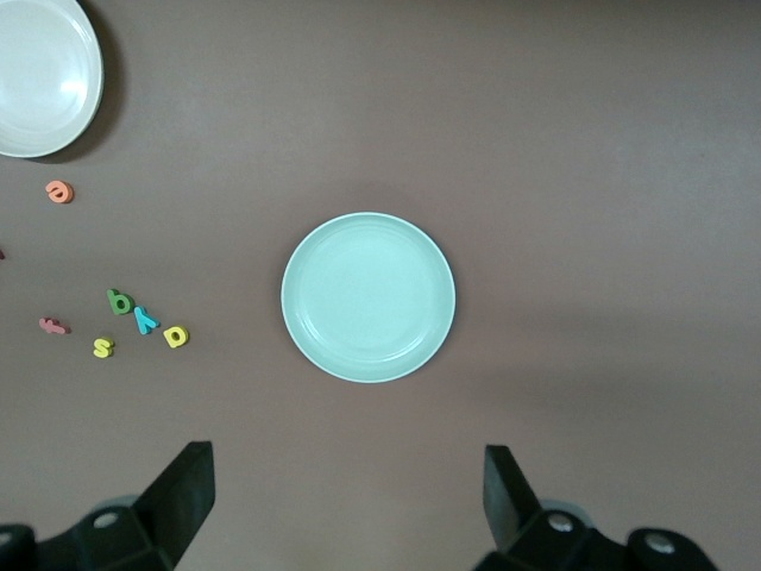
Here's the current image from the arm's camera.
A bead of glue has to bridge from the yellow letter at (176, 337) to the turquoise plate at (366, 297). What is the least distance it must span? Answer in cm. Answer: 13.0 cm
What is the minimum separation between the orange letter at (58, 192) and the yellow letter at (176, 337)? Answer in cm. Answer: 18.9 cm
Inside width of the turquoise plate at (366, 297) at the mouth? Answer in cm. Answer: 18.9 cm
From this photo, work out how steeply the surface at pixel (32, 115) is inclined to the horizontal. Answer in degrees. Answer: 4°
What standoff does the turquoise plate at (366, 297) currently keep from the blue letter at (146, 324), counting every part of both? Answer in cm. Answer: 16.3 cm
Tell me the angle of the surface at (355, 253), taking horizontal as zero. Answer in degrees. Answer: 3°
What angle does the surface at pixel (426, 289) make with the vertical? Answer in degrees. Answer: 68°
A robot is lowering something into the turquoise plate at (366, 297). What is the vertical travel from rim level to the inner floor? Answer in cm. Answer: 1.9 cm
